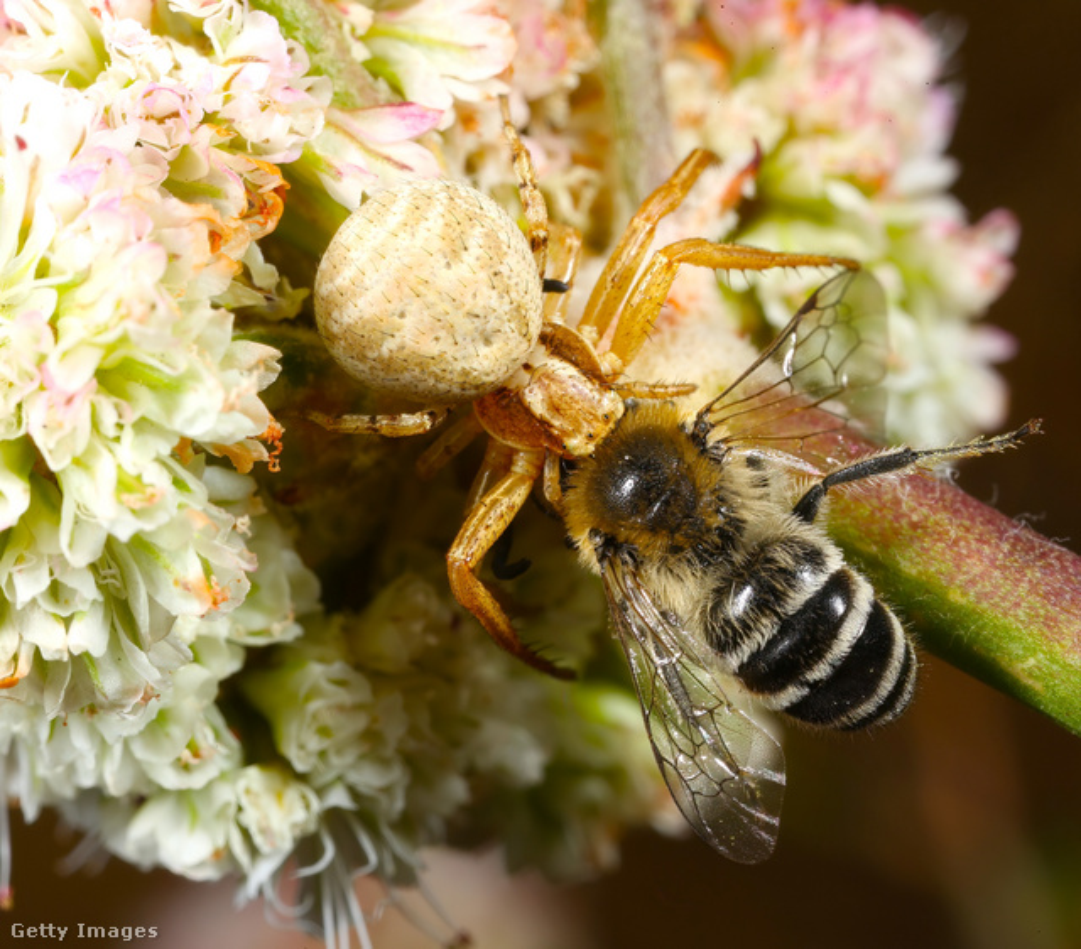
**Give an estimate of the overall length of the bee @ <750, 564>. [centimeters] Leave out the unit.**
1.4

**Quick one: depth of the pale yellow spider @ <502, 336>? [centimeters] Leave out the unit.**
5.0

